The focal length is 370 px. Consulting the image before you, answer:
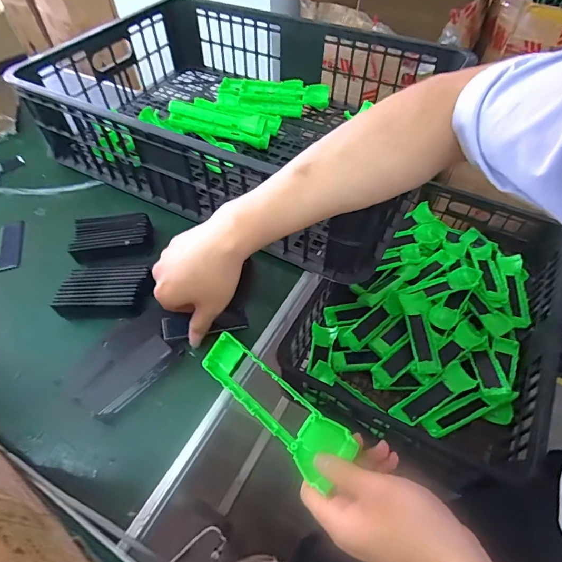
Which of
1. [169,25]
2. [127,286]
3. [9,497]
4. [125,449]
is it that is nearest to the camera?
[9,497]

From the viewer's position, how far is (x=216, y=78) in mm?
781

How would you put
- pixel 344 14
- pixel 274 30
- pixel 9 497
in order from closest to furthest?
pixel 9 497 < pixel 274 30 < pixel 344 14

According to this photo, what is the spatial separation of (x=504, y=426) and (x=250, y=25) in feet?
2.851

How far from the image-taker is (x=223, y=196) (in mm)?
460

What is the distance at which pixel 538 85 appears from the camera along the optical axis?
248 mm

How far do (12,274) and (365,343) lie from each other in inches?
23.96

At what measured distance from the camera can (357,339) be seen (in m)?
0.769

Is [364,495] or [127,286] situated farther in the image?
[127,286]

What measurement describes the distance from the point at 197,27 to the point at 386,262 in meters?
0.658

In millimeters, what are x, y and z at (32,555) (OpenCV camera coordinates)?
(-127, 140, 189)

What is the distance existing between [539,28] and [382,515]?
119.6cm

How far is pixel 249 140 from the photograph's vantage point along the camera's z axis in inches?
23.88

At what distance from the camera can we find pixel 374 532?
0.839 feet

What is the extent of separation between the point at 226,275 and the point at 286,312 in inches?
5.22

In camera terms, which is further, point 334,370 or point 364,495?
point 334,370

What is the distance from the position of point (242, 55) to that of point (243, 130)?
25.6 centimetres

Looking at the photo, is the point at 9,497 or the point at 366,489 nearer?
the point at 9,497

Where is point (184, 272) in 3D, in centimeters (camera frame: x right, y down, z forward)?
(-8.8, -0.8, 33.4)

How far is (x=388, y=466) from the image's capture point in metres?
0.318

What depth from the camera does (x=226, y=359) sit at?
380mm

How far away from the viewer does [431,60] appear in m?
0.590

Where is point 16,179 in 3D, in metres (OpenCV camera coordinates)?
(-0.434, -0.166, 0.593)
